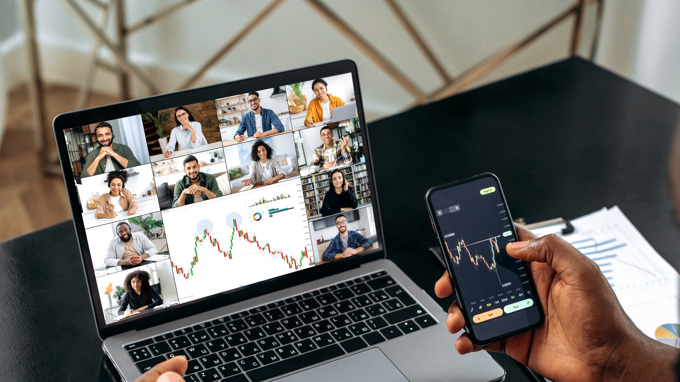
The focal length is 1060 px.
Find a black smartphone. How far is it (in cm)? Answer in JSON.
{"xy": [483, 258], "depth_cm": 96.3}
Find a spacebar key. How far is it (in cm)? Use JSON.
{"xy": [295, 363], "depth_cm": 95.3}
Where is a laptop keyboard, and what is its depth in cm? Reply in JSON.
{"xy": [286, 335], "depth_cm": 98.4}
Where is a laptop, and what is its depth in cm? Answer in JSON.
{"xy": [254, 273], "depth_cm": 101.8}
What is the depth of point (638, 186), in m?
1.234
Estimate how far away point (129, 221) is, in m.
0.963
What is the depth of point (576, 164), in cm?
127.9
